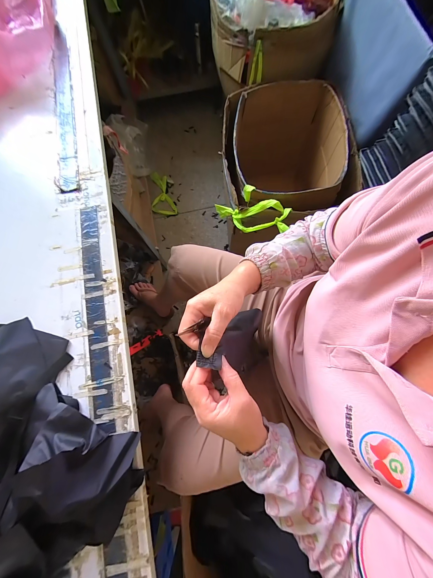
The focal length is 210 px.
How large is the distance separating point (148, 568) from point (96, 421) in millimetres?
251

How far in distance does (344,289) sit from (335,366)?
10.4cm

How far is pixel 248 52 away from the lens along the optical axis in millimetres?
808

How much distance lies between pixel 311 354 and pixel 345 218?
0.650 feet

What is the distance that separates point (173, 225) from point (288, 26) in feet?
3.048

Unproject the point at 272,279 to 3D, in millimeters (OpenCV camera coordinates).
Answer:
(92, -16, 346)

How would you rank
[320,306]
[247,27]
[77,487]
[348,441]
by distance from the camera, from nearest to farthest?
[348,441] < [320,306] < [77,487] < [247,27]

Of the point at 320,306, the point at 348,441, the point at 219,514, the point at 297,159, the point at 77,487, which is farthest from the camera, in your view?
the point at 297,159

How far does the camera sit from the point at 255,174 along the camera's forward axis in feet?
4.067

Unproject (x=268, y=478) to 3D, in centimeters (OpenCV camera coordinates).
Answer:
(6.2, 22.3, 24.6)

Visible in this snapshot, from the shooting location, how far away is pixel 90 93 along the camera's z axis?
55.0cm

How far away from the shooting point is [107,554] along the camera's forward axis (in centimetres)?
35.6

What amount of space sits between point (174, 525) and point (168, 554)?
8.5cm

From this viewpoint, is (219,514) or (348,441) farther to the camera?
(219,514)

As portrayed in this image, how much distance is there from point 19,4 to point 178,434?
3.974 ft

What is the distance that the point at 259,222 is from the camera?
82.3 centimetres

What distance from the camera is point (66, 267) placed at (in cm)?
46.6

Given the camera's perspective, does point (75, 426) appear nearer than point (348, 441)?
No

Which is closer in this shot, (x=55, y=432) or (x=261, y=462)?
(x=261, y=462)

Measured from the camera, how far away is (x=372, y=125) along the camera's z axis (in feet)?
2.617

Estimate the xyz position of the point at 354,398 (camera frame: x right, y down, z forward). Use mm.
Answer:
(160, 126, 242)

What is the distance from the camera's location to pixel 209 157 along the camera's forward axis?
1.412 metres

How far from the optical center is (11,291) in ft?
1.490
